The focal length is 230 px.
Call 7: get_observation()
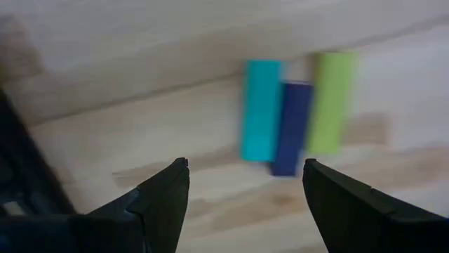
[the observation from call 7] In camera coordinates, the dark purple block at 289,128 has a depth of 17 cm.
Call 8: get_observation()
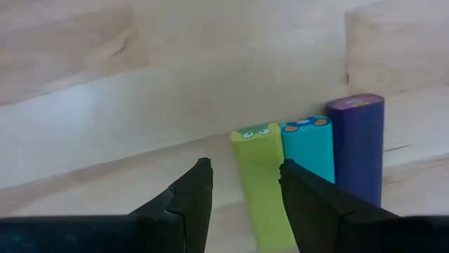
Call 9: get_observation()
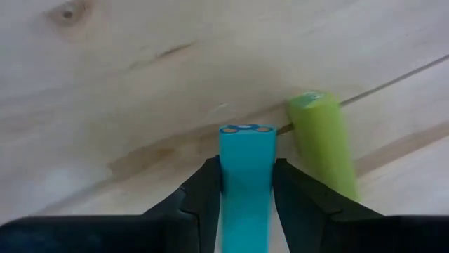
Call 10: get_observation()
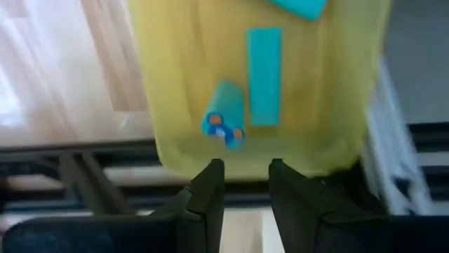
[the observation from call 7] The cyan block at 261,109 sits 7 cm from the gripper's fingertips.
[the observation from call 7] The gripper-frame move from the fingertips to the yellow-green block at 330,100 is 6 cm to the right, 2 cm up and 7 cm forward.
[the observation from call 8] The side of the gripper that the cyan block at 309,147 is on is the right.
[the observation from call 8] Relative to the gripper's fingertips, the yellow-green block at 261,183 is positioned 1 cm to the right, 1 cm down and 0 cm forward.
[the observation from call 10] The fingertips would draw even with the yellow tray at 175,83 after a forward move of 9 cm.
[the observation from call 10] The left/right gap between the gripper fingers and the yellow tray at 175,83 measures 5 cm to the left.
